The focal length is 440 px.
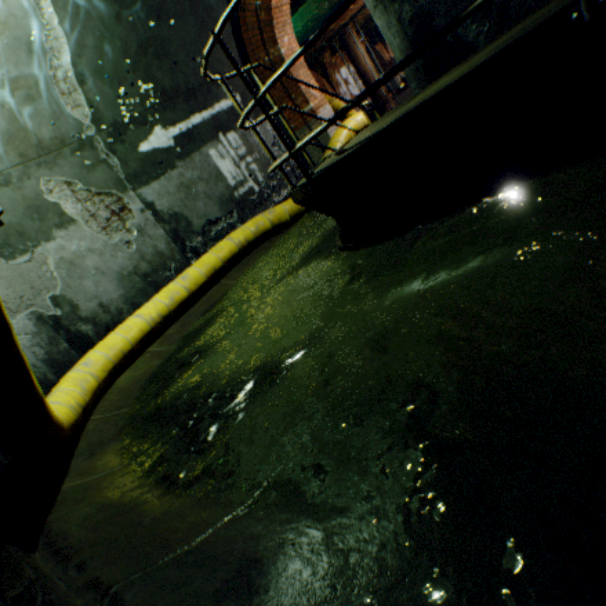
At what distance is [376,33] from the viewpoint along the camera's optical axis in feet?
112

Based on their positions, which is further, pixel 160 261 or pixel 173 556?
pixel 160 261

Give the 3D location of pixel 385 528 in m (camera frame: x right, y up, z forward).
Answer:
(0.26, -0.71, 1.32)

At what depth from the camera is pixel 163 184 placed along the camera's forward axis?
7.77 m

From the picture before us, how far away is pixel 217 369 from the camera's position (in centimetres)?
467

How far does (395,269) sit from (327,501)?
2.46 metres

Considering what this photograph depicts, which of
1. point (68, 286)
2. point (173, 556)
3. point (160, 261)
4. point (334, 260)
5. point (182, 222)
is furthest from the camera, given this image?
point (182, 222)

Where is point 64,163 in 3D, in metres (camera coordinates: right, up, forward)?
(-3.43, 1.96, 6.58)

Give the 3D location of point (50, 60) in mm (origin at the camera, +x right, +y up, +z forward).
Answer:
(-3442, 3260, 6400)

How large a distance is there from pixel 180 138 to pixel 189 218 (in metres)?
1.49

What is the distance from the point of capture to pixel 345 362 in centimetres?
291

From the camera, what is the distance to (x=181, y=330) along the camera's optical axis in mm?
6415

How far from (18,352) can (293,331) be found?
2.25m

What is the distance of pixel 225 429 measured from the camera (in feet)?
9.25

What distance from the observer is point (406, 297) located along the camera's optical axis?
3.20 meters

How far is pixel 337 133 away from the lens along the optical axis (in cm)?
1000

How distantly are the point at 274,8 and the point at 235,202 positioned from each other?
3.96m

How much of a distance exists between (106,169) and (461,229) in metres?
5.86

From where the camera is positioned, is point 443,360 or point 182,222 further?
point 182,222

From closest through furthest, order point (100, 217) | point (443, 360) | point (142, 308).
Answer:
point (443, 360)
point (142, 308)
point (100, 217)

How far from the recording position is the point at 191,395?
3982mm

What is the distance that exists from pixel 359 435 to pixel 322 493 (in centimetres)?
34

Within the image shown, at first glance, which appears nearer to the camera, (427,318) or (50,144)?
(427,318)
